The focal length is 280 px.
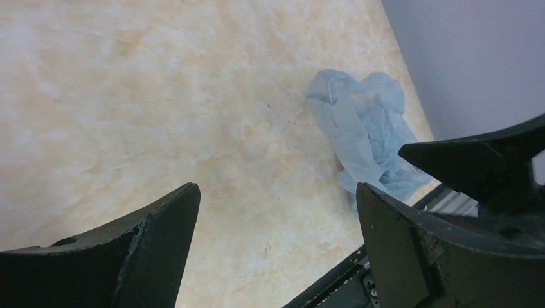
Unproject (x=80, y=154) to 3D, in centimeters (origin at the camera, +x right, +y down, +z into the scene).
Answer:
(-24.4, 0.0, 34.0)

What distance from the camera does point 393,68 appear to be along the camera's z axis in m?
0.617

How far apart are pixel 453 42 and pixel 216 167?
57.6 centimetres

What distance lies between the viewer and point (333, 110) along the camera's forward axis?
1.475 ft

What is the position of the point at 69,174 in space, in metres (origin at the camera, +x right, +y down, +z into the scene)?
(-0.252, 0.024, 0.334)

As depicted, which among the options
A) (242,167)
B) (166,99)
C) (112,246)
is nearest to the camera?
(112,246)

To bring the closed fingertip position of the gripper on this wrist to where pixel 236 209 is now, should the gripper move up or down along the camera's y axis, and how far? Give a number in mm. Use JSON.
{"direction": "down", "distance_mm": 65}

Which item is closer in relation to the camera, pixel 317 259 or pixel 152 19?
pixel 152 19

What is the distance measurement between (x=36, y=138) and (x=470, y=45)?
2.510ft

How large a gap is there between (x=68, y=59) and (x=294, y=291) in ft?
1.511

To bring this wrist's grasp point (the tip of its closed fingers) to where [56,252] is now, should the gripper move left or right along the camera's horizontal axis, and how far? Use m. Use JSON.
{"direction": "left", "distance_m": 0.046}

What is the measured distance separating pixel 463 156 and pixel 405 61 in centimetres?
48.7

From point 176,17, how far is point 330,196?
0.384 m

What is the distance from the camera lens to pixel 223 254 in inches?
15.95

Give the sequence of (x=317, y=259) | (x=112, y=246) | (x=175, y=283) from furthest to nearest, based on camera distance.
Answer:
(x=317, y=259) > (x=175, y=283) > (x=112, y=246)

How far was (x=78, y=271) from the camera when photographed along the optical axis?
0.060 m

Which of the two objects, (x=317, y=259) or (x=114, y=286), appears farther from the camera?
(x=317, y=259)

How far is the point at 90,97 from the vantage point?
352 mm

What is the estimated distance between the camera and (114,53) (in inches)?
14.59

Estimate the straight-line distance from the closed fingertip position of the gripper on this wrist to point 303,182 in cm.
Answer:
33.4

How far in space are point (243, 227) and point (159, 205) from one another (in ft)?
1.067

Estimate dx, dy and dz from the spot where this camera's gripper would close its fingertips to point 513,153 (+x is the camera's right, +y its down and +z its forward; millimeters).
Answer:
(179, -20, 59)

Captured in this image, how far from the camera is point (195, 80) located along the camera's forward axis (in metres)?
0.415

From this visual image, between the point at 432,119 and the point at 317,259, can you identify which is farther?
the point at 432,119

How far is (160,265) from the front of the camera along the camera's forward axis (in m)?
0.102

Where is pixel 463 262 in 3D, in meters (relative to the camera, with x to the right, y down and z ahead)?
(0.043, 0.025, 0.063)

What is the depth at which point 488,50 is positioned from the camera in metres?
0.555
